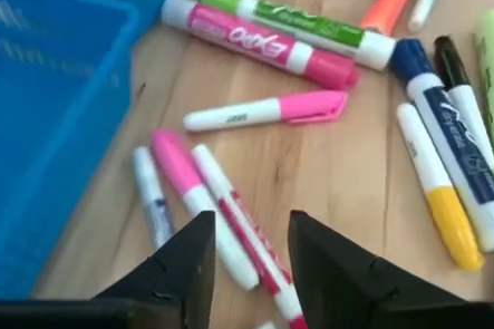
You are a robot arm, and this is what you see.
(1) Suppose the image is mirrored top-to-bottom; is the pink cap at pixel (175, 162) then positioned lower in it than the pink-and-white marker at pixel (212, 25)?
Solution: no
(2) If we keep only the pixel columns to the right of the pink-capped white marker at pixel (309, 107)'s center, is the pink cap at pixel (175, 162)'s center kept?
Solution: no
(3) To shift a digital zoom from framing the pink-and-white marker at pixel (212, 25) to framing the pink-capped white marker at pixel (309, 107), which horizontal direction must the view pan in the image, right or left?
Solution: right
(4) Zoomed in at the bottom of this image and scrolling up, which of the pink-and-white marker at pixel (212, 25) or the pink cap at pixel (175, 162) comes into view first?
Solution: the pink cap
